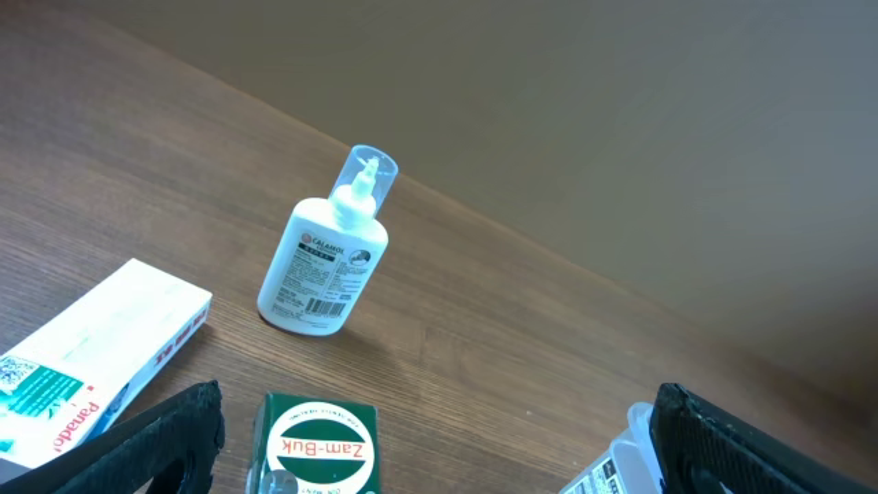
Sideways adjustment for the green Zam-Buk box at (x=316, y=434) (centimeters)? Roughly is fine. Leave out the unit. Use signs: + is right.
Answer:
-7
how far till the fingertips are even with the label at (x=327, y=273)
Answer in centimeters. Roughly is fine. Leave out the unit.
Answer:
18
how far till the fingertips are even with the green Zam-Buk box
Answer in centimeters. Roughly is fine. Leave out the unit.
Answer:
10
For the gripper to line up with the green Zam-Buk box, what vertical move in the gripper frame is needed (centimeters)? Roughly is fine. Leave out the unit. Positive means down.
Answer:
12
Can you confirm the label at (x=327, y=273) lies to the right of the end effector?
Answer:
no
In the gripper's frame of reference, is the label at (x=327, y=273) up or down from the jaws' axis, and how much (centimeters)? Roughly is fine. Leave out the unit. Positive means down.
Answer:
7
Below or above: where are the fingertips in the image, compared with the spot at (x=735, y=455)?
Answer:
above
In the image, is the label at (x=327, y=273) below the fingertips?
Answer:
no
